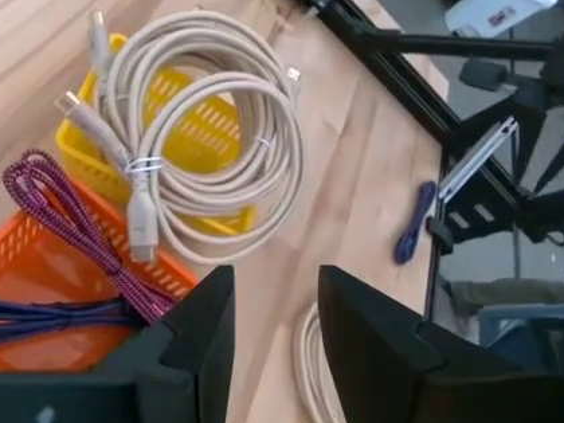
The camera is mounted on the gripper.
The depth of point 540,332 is 136.5 centimetres.
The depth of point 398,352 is 6.7 centimetres.
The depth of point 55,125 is 32.1 centimetres.
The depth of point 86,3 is 37.9 centimetres.
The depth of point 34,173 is 22.5 centimetres.
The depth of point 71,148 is 26.3 centimetres.
